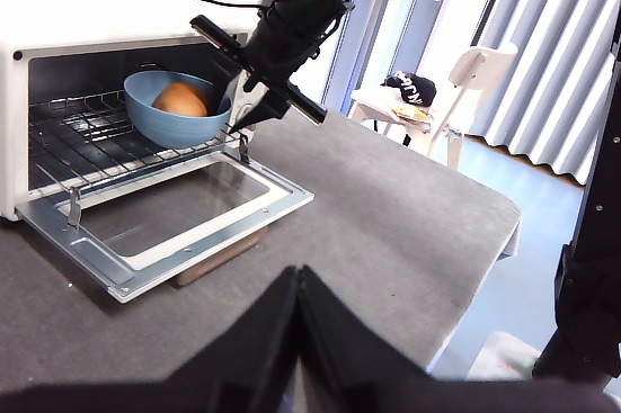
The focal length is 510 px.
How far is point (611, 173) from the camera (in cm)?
41.6
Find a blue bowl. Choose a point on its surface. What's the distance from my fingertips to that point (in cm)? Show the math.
Where the fingertips would meet: pixel (301, 302), depth ~ 12.3 cm
Blue bowl: pixel (171, 131), depth ~ 61.2 cm
Forward = object depth - fingertip depth = 61.2 - 12.3 = 48.9 cm
Right of the fingertips ~ -15.1 cm
Down from the fingertips ~ -8.8 cm
Total distance = sqrt(forward**2 + right**2 + down**2) = sqrt(48.9**2 + (-15.1)**2 + (-8.8)**2) = 51.9 cm
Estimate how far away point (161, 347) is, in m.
0.442
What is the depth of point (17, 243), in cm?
50.1
